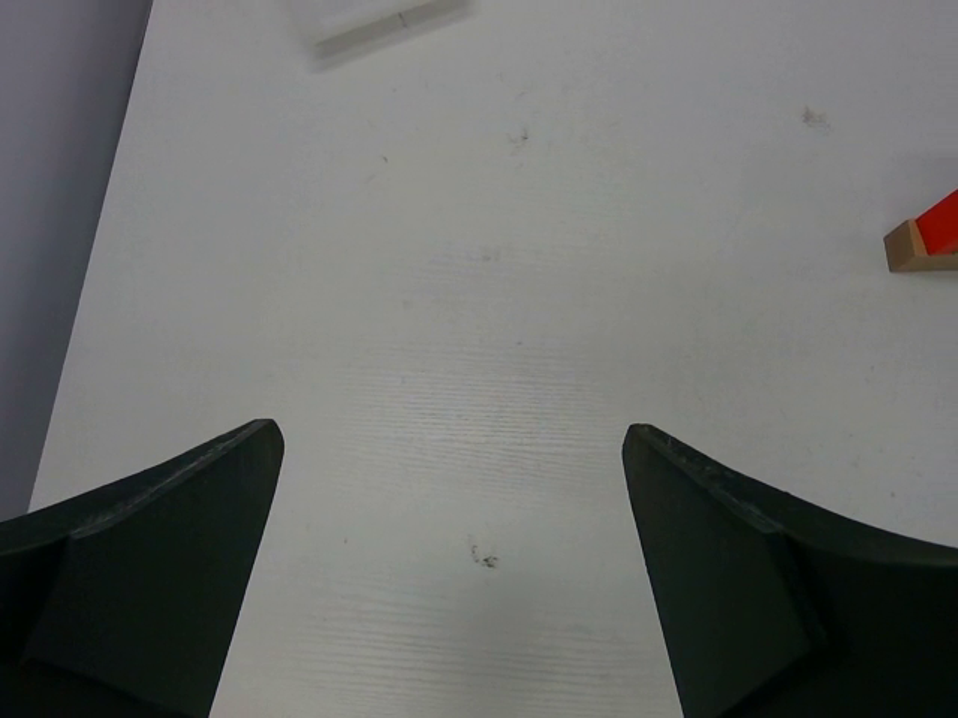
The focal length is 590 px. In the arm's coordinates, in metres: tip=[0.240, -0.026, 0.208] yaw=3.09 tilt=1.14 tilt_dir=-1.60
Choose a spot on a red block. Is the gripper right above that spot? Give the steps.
Red block: at (939, 223)
Where the gripper would land: (478, 482)
Gap right in the image ≈ 0.261 m
Gap up in the image ≈ 0.141 m
Image right, in the arm's axes = (cos(yaw), sin(yaw)) = (cos(3.09), sin(3.09)) = (-0.999, 0.052)
Image up, in the arm's axes = (-sin(yaw), cos(yaw)) = (-0.052, -0.999)
Move = gap right · image right + gap up · image up = 0.261 · (-0.999, 0.052) + 0.141 · (-0.052, -0.999) = (-0.268, -0.127) m
New position = tip + move = (0.240, -0.026) + (-0.268, -0.127) = (-0.028, -0.153) m
Length of the move = √((-0.268)² + (-0.127)²) = 0.297 m
Lined up (within 0.02 m)? 0.297 ≥ 0.02, so no
